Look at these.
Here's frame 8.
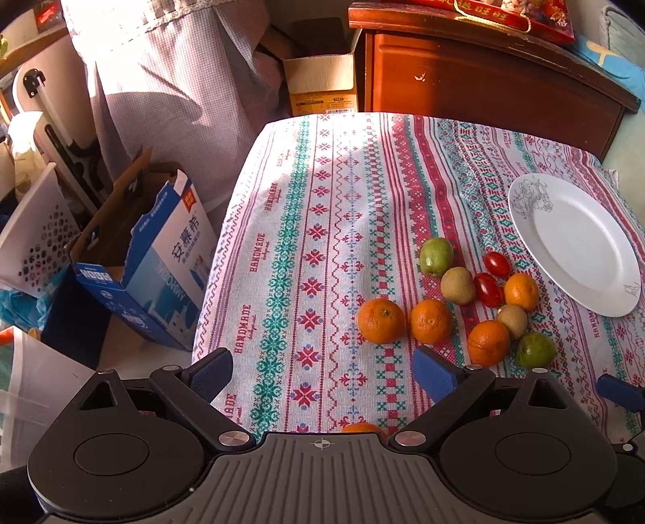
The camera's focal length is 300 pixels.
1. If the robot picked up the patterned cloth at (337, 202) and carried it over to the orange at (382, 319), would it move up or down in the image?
down
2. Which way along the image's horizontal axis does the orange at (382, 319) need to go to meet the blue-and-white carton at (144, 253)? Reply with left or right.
left
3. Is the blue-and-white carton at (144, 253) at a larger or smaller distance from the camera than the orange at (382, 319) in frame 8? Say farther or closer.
farther
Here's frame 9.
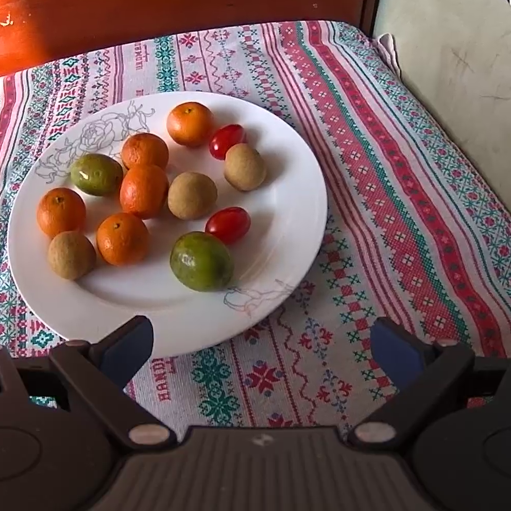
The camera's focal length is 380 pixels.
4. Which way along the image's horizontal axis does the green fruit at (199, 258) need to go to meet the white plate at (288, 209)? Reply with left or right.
right
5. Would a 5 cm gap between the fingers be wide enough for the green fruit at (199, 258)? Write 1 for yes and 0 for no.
1
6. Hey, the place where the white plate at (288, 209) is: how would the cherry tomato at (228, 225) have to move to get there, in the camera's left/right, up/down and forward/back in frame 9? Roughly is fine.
right by 3 cm, up by 1 cm, forward by 2 cm
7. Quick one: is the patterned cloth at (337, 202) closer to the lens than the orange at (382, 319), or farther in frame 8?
farther
